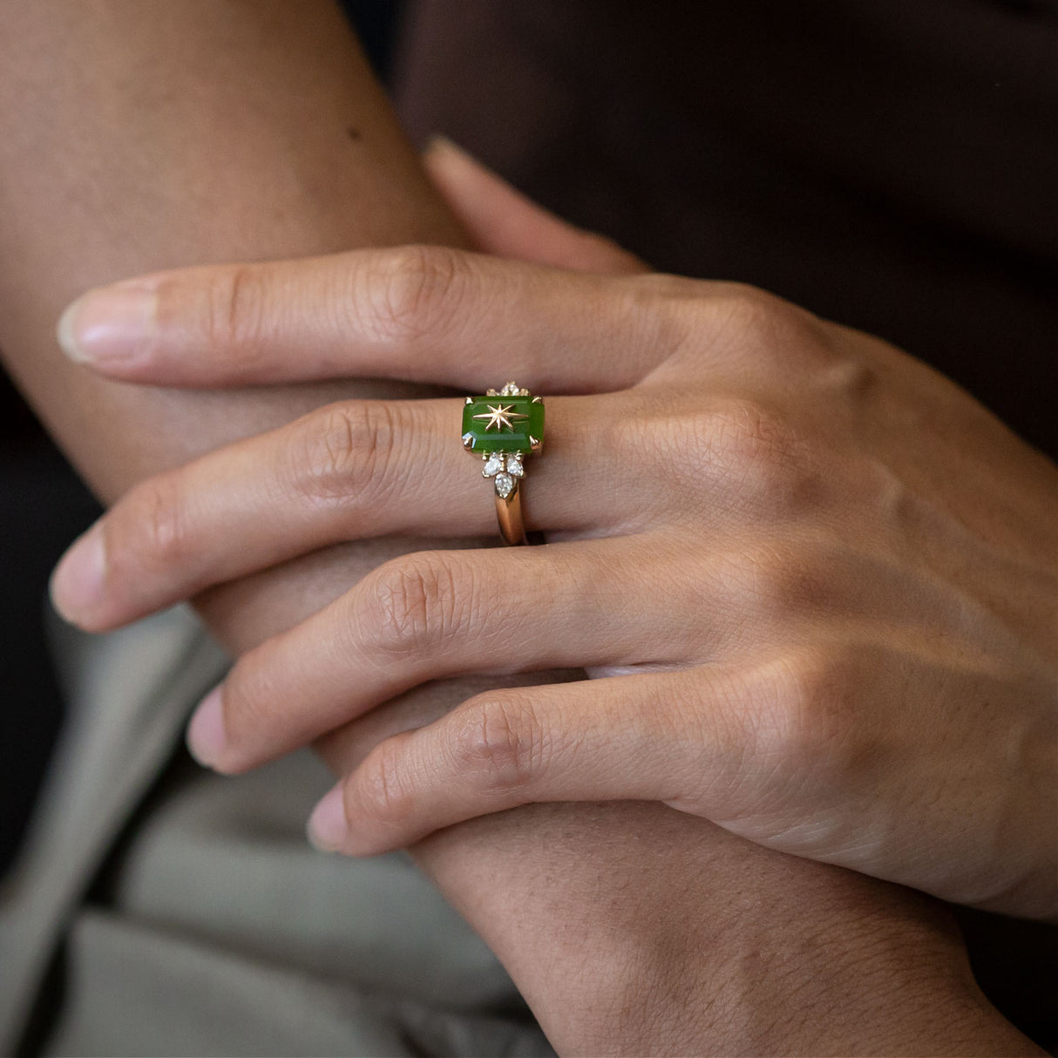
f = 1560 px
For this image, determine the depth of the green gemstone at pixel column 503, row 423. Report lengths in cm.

19.6 cm from the camera.

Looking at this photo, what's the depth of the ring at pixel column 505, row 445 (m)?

0.196 m or so.

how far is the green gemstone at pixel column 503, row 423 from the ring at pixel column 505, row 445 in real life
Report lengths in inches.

It comes to 0.1 in.

